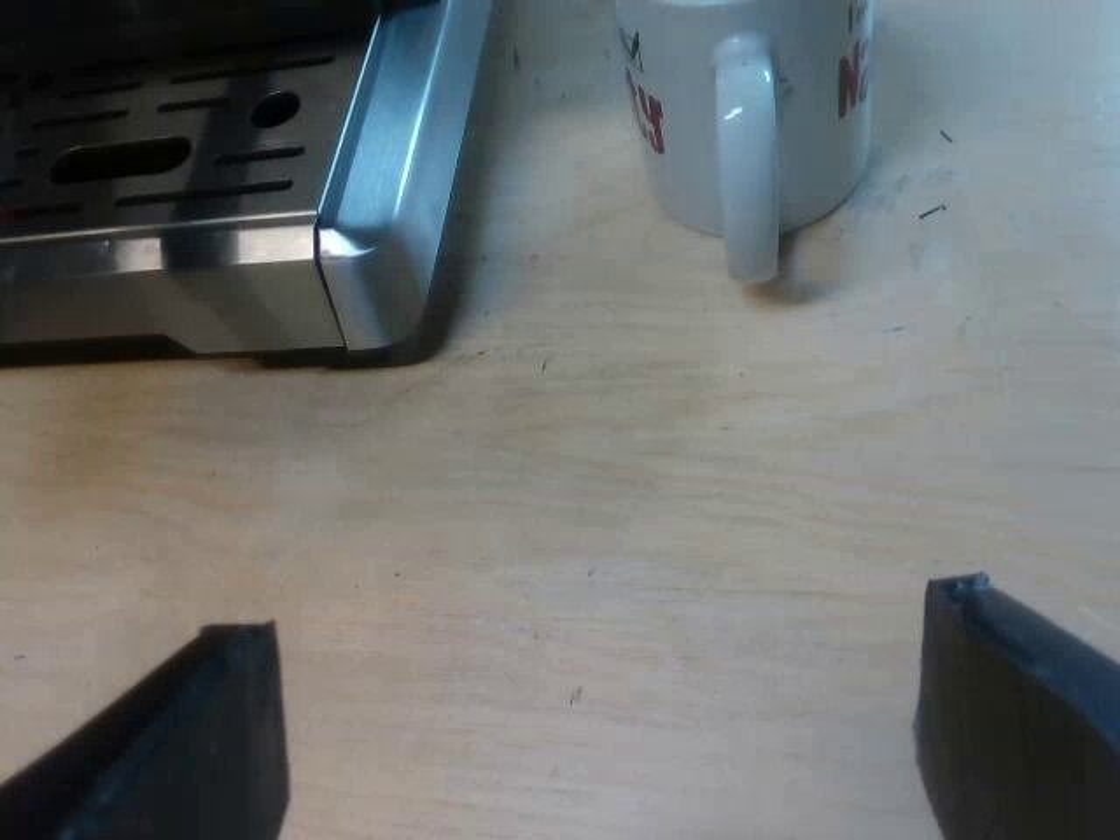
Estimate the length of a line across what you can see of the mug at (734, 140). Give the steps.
Real size ≈ 7.7 cm
Edge pixels: (641, 140), (870, 140)
Size in pixels = 870 - 641 = 229 px
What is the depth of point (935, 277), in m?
0.347
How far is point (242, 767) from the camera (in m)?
0.098
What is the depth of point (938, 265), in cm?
35.0
